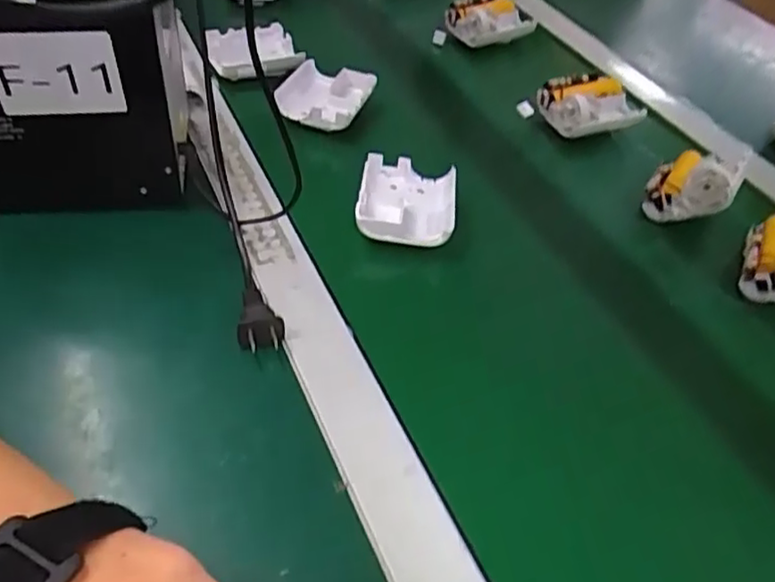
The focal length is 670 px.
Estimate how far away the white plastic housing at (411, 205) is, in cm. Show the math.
Endpoints: (355, 205), (455, 205)
True size: about 7.6 cm
Apparent size = 455 - 355 = 100 px
Depth = focal length * true size / apparent size = 670 * 7.6 / 100 = 50.9 cm
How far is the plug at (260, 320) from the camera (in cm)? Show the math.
Endpoints: (255, 287), (255, 353)
True size: about 4.0 cm
Apparent size = 353 - 287 = 66 px
Depth = focal length * true size / apparent size = 670 * 4.0 / 66 = 40.6 cm
